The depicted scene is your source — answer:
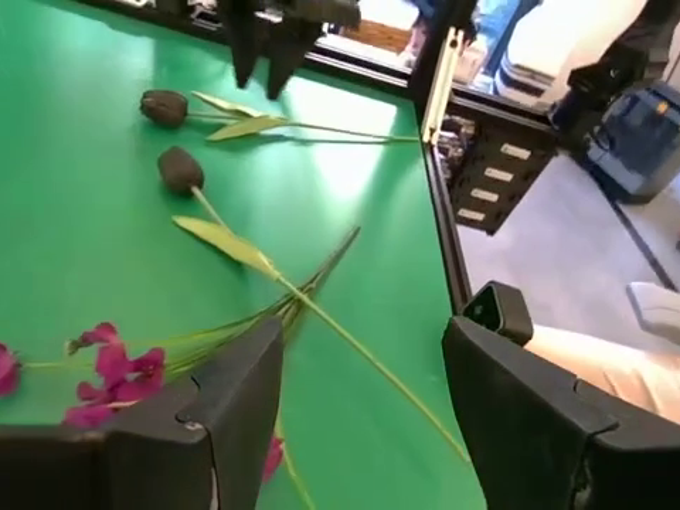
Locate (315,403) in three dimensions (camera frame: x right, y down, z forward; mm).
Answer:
(-17, 99, 306)

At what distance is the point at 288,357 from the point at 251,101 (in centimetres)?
35.0

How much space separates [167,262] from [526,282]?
1.751 metres

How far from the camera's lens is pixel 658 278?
220.7 cm

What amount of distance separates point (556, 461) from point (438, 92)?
2.026 feet

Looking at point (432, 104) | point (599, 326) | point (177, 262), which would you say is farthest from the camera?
point (599, 326)

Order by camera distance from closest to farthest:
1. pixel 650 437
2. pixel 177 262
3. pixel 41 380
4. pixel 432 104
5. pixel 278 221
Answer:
pixel 650 437
pixel 41 380
pixel 177 262
pixel 278 221
pixel 432 104

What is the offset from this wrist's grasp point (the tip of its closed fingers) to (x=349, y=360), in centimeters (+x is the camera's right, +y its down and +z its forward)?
(0.4, 5.8, 22.8)

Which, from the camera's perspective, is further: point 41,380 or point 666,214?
point 666,214

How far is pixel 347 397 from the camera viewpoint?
318 mm

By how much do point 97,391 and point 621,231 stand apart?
8.837 ft

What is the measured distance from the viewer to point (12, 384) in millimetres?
242

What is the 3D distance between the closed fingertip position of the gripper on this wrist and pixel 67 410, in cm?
22.1

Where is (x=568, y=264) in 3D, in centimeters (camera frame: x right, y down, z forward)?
(99.0, 4.1, 205.5)

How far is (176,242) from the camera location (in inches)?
14.15

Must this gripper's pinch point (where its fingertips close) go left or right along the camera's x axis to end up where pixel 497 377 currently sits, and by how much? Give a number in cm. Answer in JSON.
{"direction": "right", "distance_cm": 2.5}

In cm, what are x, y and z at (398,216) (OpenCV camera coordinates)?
(6.0, -4.0, 48.1)

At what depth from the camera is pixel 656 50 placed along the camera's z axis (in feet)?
2.006

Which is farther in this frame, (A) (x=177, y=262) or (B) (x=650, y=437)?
(A) (x=177, y=262)

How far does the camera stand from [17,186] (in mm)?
345

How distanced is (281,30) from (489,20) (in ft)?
10.887

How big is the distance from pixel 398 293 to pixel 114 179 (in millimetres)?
266

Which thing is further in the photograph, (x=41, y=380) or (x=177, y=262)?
(x=177, y=262)

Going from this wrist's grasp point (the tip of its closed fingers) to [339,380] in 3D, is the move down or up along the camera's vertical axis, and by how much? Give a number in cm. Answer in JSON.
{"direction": "down", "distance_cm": 6.9}

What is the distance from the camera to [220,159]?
450 millimetres

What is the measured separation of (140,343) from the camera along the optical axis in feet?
0.947

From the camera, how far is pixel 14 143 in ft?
1.229
